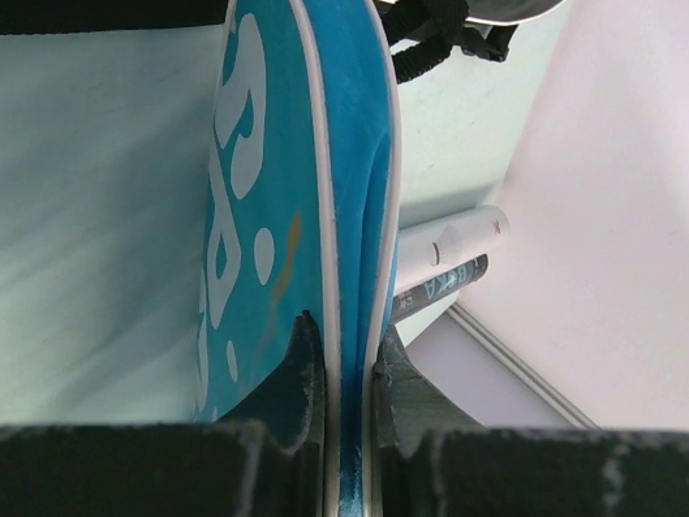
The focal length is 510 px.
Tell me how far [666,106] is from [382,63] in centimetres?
52.2

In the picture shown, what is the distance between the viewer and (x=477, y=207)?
0.716 metres

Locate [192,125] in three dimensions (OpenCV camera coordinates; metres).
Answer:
(-0.083, -0.072, 0.280)

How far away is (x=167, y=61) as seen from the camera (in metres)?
0.245

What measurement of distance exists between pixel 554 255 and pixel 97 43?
718mm

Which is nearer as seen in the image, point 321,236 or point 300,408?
point 300,408

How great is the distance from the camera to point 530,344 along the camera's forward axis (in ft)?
3.242

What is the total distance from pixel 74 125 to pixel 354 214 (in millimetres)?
178

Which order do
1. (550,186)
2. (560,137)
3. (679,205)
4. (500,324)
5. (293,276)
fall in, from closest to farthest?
1. (293,276)
2. (679,205)
3. (560,137)
4. (550,186)
5. (500,324)

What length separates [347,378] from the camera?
0.351ft

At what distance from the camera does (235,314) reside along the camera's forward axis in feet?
0.692

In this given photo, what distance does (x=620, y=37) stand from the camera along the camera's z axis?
51.3cm

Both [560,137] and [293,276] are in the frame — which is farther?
[560,137]

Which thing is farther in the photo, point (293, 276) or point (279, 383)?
point (293, 276)

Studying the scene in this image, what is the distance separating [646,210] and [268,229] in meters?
0.599

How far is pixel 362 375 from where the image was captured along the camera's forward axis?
0.106 meters

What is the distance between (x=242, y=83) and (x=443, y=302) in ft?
2.904

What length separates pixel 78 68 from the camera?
0.217 m

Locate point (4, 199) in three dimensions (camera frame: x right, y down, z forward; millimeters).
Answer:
(-153, -26, 232)

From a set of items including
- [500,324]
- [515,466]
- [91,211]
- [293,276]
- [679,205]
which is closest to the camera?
[515,466]

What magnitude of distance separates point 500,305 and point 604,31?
57.2 cm

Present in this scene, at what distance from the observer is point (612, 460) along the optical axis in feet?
0.105

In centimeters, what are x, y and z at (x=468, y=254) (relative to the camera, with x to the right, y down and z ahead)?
(15.7, -0.5, 64.3)
